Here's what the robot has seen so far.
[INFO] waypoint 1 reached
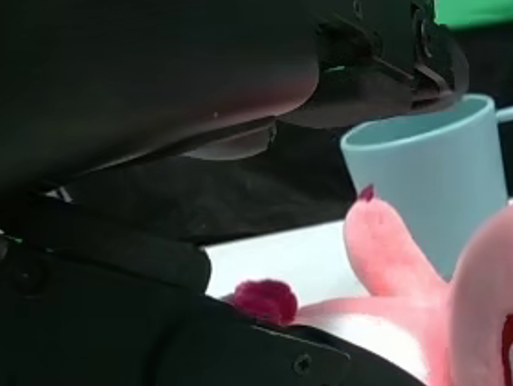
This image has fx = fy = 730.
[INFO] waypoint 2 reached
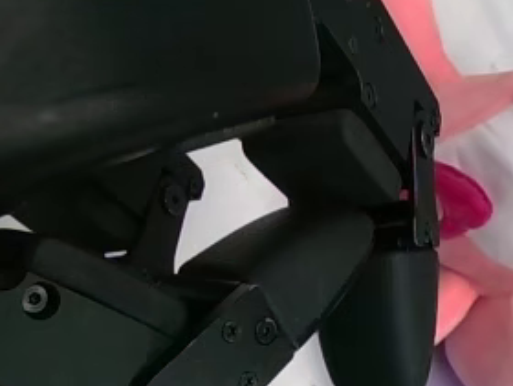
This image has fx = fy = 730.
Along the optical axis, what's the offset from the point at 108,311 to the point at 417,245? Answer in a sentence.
The difference in camera distance, the point at 417,245 minus the point at 108,311, is 1.8 inches.
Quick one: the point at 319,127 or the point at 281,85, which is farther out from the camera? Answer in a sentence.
Looking at the point at 281,85 and the point at 319,127, the one further back is the point at 319,127.
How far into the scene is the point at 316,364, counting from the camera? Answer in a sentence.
The camera depth at the point at 316,364 is 12.1 inches.
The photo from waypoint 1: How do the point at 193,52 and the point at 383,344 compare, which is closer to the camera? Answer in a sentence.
Between the point at 193,52 and the point at 383,344, the lens is nearest to the point at 193,52.
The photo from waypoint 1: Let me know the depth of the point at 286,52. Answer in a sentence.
The camera is separated from the point at 286,52 by 3.4 inches.
